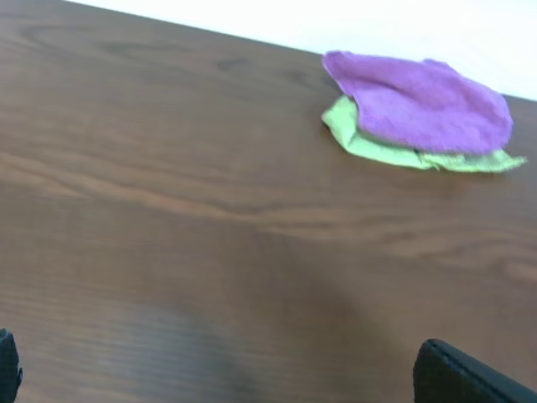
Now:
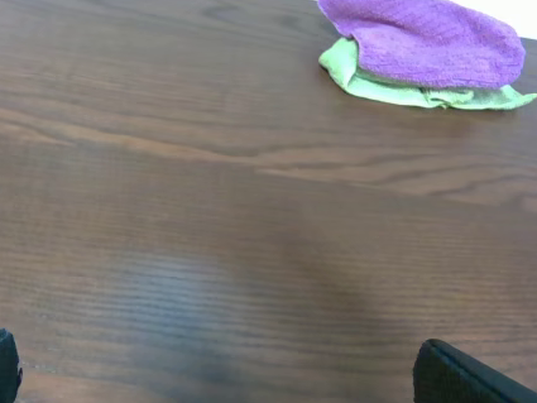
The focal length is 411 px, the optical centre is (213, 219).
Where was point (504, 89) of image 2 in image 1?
[494, 151]
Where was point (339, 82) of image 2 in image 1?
[340, 141]
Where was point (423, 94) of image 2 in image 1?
[418, 155]
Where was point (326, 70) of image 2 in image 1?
[328, 127]
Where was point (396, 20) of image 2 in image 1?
[395, 84]
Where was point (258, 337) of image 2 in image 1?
[255, 393]
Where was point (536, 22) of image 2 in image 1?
[527, 84]
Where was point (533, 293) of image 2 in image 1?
[512, 357]
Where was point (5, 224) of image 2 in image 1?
[29, 274]
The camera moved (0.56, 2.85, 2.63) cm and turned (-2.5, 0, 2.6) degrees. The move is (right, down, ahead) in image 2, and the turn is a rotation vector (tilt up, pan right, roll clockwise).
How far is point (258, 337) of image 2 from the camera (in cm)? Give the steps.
Same point in image 1: (255, 393)
Lens distortion: small
With the camera's turn undone = (255, 393) rotated by (2.5, 0, -2.6) degrees = (262, 370)
Shift in y = 370 - 337 = 33 px
Pixels from centre = 370 - 219 = 151 px
Depth = (focal length × move down - pixels from centre × move ahead) / shift = (411 × 2.85 - 151 × 2.63) / 33 = (1171.35 - 397.13) / 33 = 774.22 / 33 = 23.5 cm
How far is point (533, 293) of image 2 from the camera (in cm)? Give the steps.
Same point in image 1: (512, 357)
Lens distortion: small
With the camera's turn undone = (512, 357) rotated by (2.5, 0, -2.6) degrees = (514, 324)
Shift in y = 324 - 293 = 31 px
Pixels from centre = 324 - 219 = 105 px
Depth = (focal length × move down - pixels from centre × move ahead) / shift = (411 × 2.85 - 105 × 2.63) / 31 = (1171.35 - 276.15) / 31 = 895.2 / 31 = 28.9 cm
